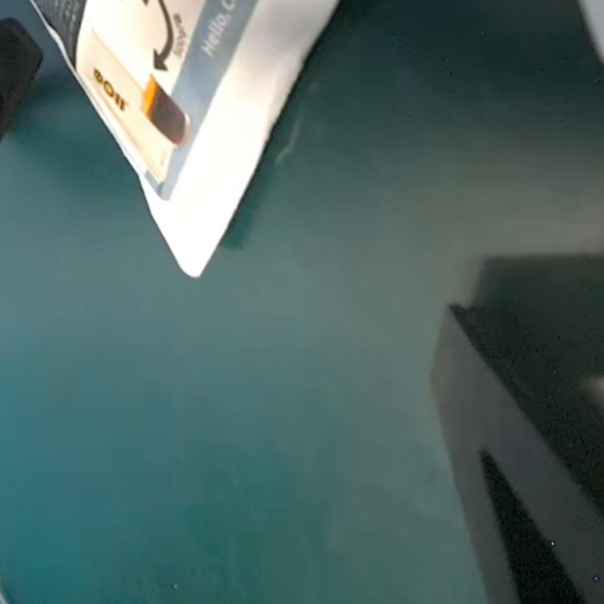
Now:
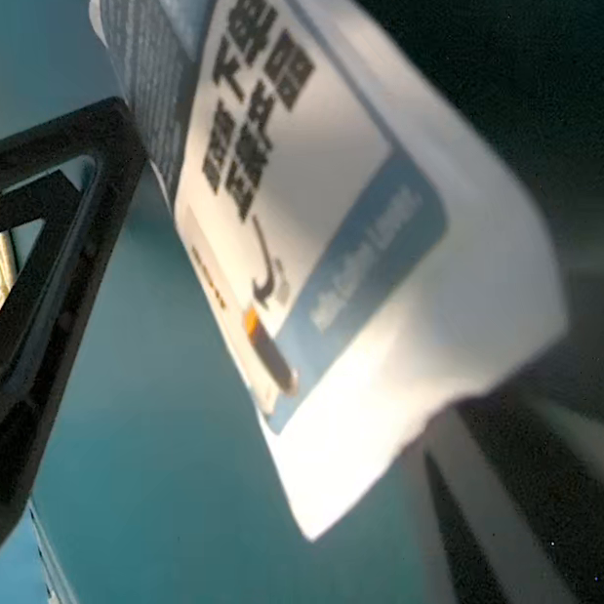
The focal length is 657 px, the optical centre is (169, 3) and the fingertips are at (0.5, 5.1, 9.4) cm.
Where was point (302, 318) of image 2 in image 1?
[196, 55]
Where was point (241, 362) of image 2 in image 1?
[136, 150]
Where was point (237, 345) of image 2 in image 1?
[134, 135]
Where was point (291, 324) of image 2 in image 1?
[186, 68]
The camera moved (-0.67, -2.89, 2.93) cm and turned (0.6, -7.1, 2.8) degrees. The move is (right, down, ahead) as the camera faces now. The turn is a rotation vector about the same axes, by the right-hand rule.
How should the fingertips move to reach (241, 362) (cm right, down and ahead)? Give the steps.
In image 1: (136, 150)
Lens distortion: small
Corrected for the turn = (136, 150) rotated by (-0.6, 7.1, -2.8) degrees = (225, 157)
Shift in y = 157 − 362 = -205 px
Pixels from centre = 157 − 3 = 154 px
Depth = (focal length × move down − pixels from centre × move ahead) ÷ shift = (657 × (-2.89) − 154 × 2.93) ÷ (-205) = (-1898.73 − 451.22) ÷ (-205) = -2349.95 ÷ (-205) = 11.5 cm
Right of the camera ≈ 1.3 cm
Down from the camera ≈ 5.9 cm
Offset = (right, down, depth) − fingertips = (1.3, 5.9, 11.5) − (0.5, 5.1, 9.4) = (0.8, 0.8, 2.1) cm
Is that point where the fingertips would close? no
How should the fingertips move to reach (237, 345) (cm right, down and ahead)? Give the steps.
In image 1: (134, 135)
Lens distortion: small
Corrected for the turn = (134, 135) rotated by (-0.6, 7.1, -2.8) degrees = (222, 142)
Shift in y = 142 − 345 = -203 px
Pixels from centre = 142 − 3 = 139 px
Depth = (focal length × move down − pixels from centre × move ahead) ÷ shift = (657 × (-2.89) − 139 × 2.93) ÷ (-203) = (-1898.73 − 407.27) ÷ (-203) = -2306 ÷ (-203) = 11.4 cm
Right of the camera ≈ 1.2 cm
Down from the camera ≈ 5.5 cm
Offset = (right, down, depth) − fingertips = (1.2, 5.5, 11.4) − (0.5, 5.1, 9.4) = (0.7, 0.4, 2.0) cm
Is that point where the fingertips would close? no
